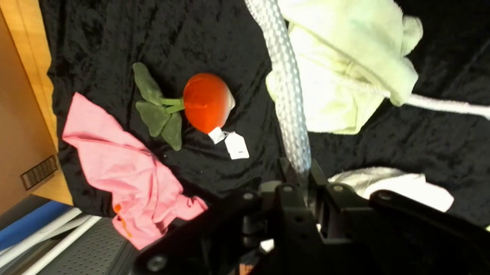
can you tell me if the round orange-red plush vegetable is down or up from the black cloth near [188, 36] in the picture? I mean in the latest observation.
down

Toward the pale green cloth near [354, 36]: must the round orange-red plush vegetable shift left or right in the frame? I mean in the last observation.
right

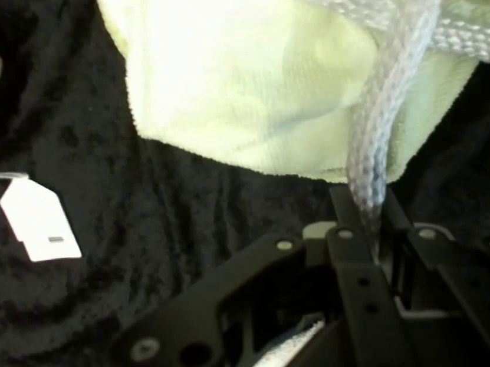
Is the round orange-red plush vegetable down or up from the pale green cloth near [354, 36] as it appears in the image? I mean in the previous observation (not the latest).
down

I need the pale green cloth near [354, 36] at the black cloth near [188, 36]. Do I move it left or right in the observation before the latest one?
left

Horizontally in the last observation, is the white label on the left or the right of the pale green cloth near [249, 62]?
left

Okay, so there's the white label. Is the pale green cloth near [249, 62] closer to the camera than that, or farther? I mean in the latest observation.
closer

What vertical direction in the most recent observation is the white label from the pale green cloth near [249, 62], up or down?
down

